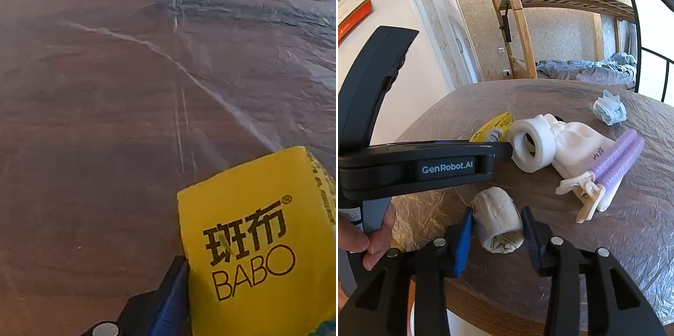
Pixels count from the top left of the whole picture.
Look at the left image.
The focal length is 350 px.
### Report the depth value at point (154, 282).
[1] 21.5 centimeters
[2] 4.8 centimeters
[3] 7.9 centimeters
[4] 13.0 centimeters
4

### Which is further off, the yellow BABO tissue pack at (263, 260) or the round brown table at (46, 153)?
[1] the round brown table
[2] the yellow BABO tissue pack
1

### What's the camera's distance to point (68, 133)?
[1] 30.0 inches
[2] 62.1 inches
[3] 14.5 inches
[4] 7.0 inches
4

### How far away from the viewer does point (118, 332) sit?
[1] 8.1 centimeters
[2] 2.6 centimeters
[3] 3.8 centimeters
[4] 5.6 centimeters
1

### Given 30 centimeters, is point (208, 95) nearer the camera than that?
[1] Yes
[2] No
1

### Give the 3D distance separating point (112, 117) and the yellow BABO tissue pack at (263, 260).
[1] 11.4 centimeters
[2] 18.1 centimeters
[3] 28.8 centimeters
1

